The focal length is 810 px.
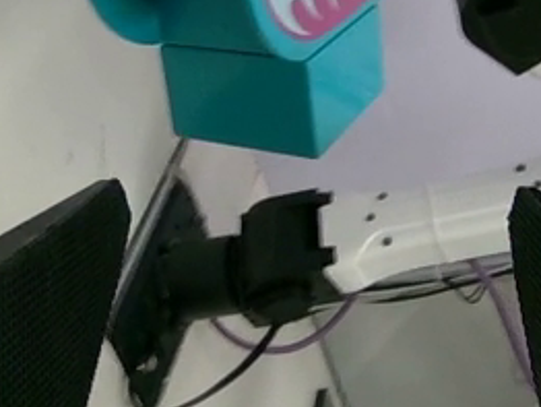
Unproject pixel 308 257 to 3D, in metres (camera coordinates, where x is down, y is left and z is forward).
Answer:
(0.037, -0.028, 0.586)

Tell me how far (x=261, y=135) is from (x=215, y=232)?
64.7 centimetres

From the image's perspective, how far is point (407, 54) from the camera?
82.6cm

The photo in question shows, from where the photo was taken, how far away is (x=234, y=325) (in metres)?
0.824

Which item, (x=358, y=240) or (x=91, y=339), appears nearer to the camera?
(x=91, y=339)

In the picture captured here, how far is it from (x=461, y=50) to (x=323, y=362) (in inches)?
19.77

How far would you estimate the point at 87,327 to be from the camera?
13.7cm

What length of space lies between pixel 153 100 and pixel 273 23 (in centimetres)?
61.2

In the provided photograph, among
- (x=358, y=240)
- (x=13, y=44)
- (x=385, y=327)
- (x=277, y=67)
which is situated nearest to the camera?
(x=277, y=67)

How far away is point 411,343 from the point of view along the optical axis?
46.39 inches

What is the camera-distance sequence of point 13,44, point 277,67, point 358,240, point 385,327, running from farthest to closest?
point 385,327
point 358,240
point 13,44
point 277,67

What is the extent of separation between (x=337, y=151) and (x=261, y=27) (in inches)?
31.35

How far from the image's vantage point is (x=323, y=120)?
0.142m

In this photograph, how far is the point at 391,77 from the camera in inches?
33.23

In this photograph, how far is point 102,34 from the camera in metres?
0.647

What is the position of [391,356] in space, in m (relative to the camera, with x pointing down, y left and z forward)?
(0.220, -0.178, 1.199)

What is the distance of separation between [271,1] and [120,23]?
1.17 inches

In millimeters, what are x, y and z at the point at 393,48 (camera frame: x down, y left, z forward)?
(-161, -128, 823)

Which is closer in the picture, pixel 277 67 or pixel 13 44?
pixel 277 67

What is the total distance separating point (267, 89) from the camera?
5.46 inches

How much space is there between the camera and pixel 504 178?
546 mm

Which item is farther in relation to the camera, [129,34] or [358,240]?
[358,240]

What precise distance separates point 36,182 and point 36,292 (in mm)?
430
